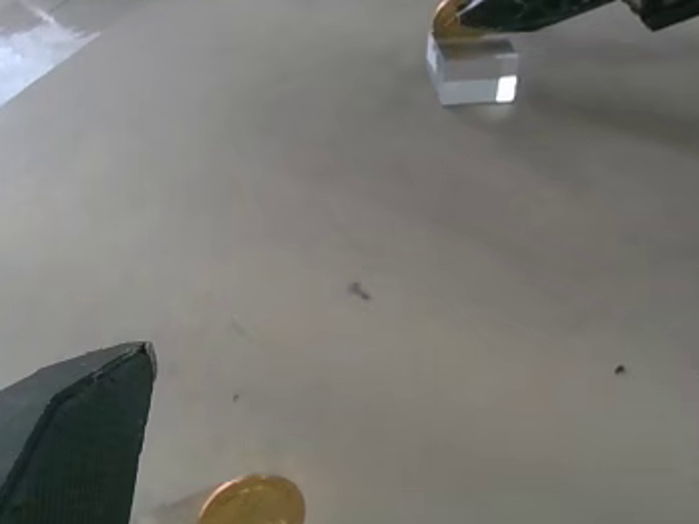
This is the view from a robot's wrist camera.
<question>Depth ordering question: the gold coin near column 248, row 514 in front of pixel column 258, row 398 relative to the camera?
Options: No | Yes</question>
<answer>Yes</answer>
